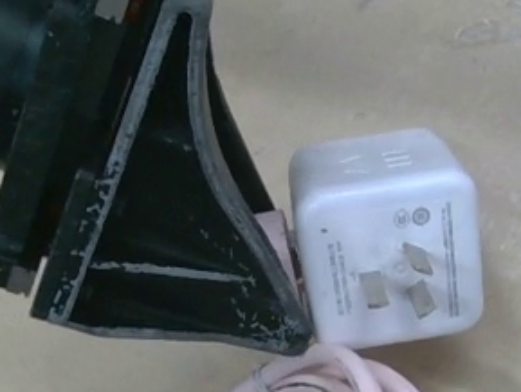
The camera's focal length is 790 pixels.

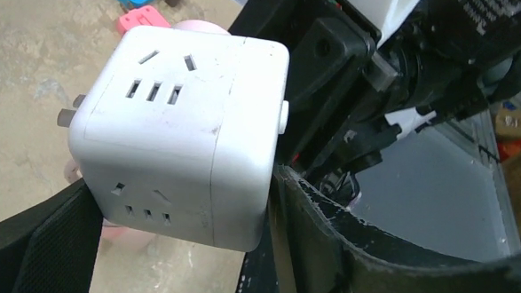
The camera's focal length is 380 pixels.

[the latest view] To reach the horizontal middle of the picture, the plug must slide right.
